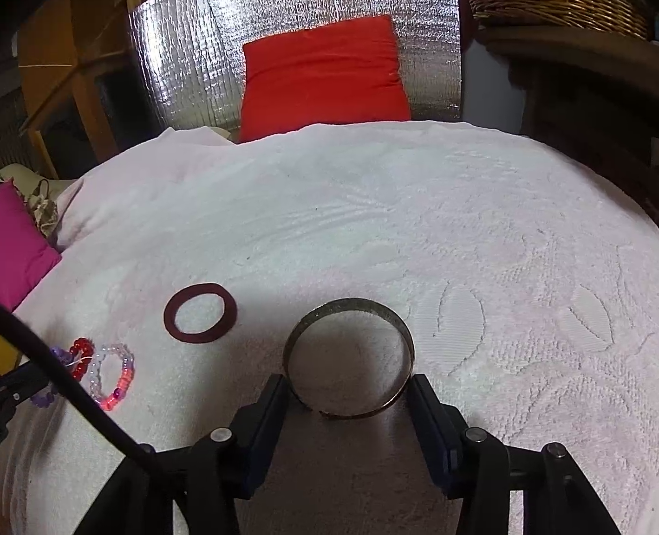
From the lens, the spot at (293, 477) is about 3.7 in away.
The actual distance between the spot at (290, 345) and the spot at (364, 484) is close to 3.0 in.
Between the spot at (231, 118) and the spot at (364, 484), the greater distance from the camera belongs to the spot at (231, 118).
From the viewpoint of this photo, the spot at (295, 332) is 5.7 in away.
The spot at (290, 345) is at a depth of 5.5 in.
